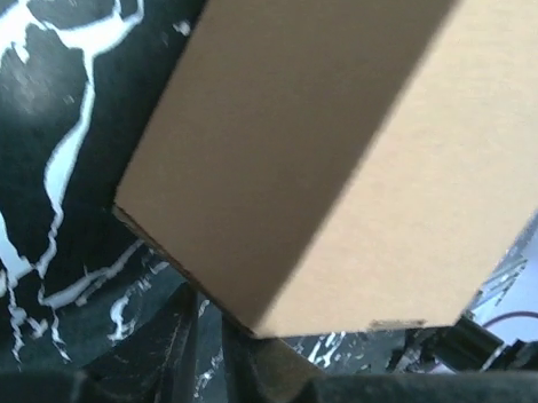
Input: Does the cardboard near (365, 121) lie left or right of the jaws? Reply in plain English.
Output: In this image, the cardboard near (365, 121) sits on the gripper's right.
